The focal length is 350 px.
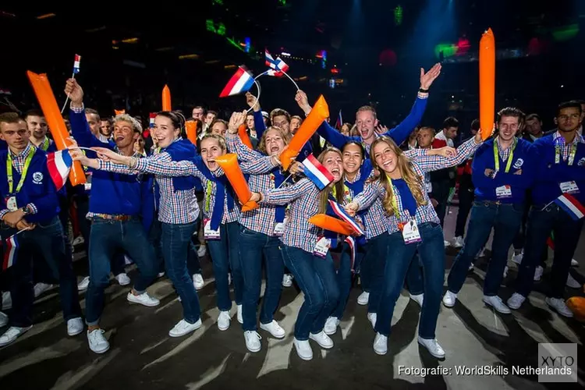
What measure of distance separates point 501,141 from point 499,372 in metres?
2.30

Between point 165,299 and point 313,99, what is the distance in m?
27.6

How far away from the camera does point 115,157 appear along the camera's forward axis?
2496 millimetres

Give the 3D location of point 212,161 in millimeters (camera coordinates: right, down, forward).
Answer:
(-706, -299, 3053)

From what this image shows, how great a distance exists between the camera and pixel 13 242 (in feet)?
10.7

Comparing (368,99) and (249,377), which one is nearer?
(249,377)

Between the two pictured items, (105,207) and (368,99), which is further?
(368,99)

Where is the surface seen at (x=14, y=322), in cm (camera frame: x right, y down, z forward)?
(-280, 128, 348)

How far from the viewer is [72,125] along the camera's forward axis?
3.08 m

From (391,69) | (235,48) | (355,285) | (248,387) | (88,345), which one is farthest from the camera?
(391,69)

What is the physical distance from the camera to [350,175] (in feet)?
10.8

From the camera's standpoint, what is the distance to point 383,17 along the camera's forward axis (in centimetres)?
2648

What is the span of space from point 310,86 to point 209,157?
2912 centimetres

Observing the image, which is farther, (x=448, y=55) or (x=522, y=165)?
(x=448, y=55)

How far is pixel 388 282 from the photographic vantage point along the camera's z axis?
9.95ft

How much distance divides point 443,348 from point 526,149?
7.43ft

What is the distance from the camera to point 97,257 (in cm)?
315

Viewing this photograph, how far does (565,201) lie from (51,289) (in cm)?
626

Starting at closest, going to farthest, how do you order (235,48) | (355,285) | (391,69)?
(355,285)
(235,48)
(391,69)

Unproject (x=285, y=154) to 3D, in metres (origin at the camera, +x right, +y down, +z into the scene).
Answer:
(-0.05, -0.30, 2.55)

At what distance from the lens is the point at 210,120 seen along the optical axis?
236 inches

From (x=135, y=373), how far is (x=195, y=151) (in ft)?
6.66

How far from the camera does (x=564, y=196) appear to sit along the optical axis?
3.75 metres
